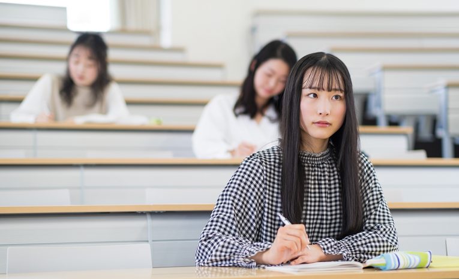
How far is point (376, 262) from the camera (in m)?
1.99
